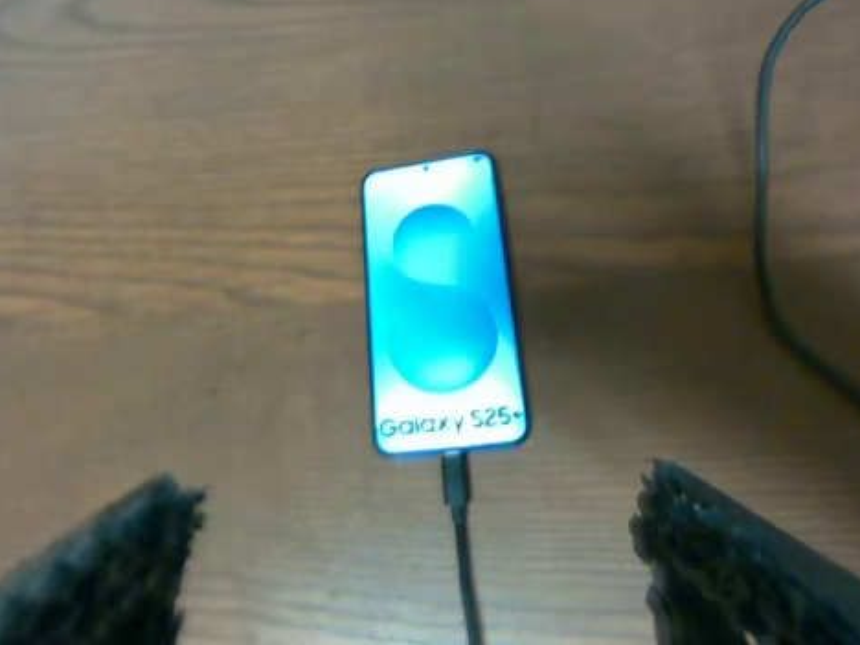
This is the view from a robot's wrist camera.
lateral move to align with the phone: right 0.7 inches
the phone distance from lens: 11.7 inches
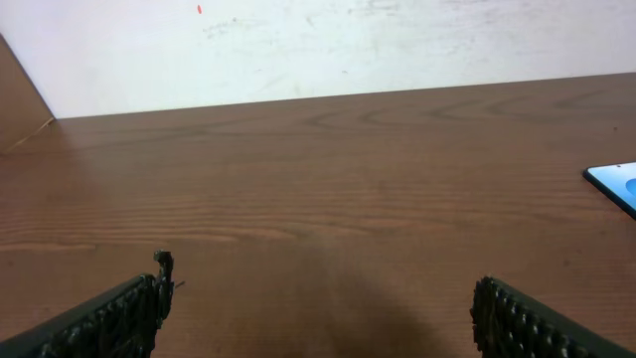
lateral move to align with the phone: right 12.1 inches
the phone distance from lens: 13.2 inches
